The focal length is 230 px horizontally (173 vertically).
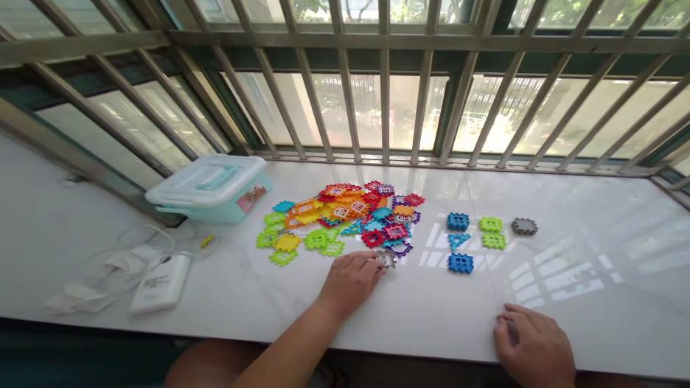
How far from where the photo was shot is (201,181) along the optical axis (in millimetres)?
653

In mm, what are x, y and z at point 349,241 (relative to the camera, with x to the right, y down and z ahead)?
(13, 153, 553)

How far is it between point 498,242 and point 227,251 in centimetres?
64.8

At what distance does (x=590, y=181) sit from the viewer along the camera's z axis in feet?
2.09

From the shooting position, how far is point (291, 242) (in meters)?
0.57

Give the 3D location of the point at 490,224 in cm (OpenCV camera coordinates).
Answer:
(37.2, 10.2, 51.8)

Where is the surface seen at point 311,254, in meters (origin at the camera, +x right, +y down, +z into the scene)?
(-0.074, 0.185, 0.539)

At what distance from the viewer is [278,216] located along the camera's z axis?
0.66 meters

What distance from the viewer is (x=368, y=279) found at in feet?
1.30

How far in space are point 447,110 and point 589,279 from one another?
1.18 meters

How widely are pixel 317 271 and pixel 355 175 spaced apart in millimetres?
508

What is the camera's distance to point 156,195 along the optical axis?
607mm

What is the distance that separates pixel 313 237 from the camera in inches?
22.53

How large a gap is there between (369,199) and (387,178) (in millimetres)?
257

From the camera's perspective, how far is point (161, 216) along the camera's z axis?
692 millimetres

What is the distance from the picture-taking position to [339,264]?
435mm
